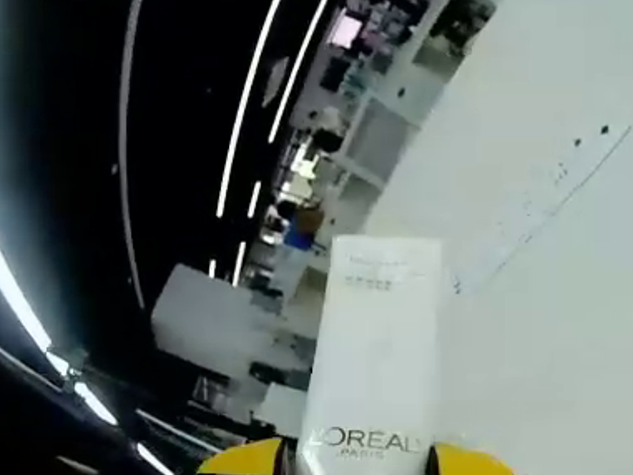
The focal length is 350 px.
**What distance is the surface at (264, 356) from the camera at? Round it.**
Approx. 4.63 m.

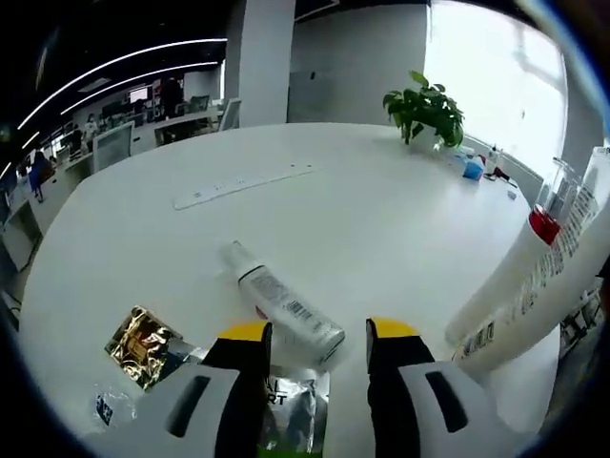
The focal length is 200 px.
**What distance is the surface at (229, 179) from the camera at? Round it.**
Approx. 0.34 m.

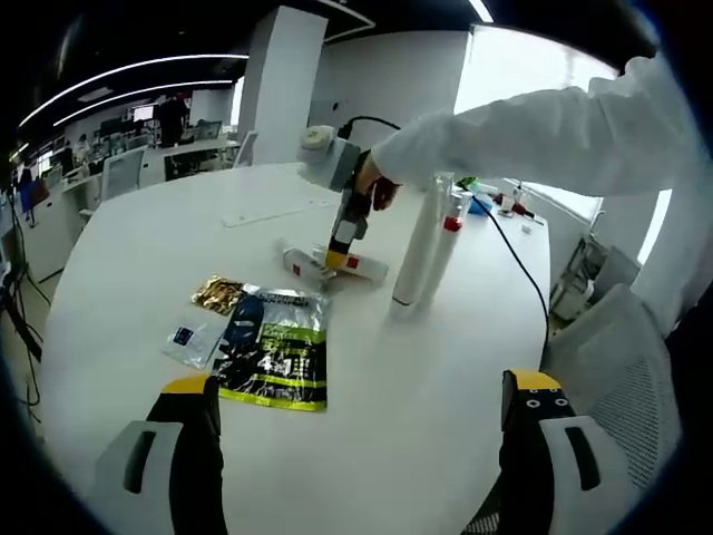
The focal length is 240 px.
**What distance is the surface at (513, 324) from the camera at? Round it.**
Approx. 0.32 m.

